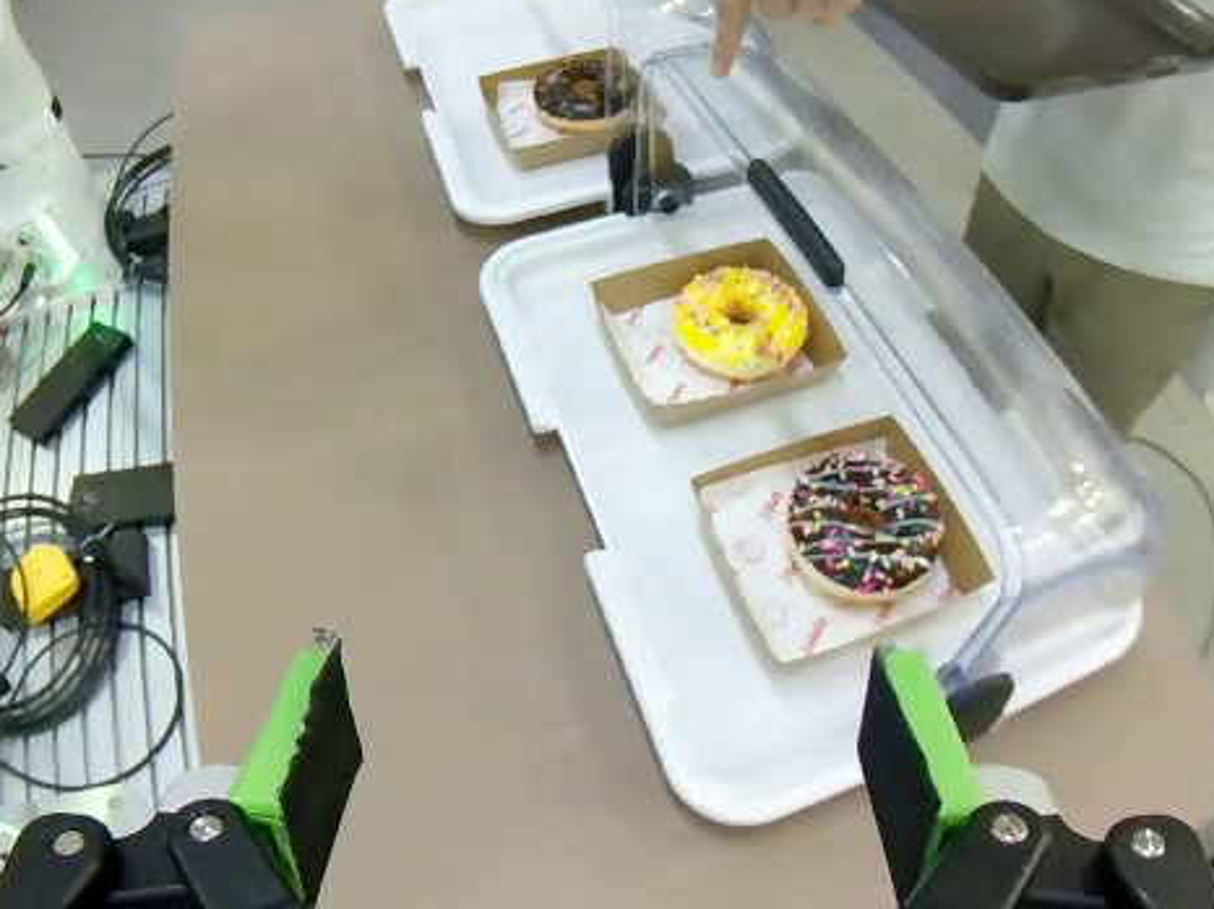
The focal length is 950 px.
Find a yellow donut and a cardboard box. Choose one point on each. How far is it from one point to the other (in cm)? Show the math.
Yellow donut: pixel (738, 321), depth ≈ 65.4 cm
Cardboard box: pixel (676, 389), depth ≈ 63.3 cm
Difference across the image ≈ 6.7 cm
Depth difference = 65.4 - 63.3 = 2.1 cm
Total distance = √(difference across the image² + depth difference²) = √(6.7² + 2.1²) = 7.0 cm
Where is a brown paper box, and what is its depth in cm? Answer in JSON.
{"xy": [629, 290], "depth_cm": 68.3}
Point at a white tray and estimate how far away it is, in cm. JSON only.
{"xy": [756, 738], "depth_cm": 48.3}
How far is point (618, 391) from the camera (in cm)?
64.1
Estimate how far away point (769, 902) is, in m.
0.435
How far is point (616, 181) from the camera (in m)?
0.723
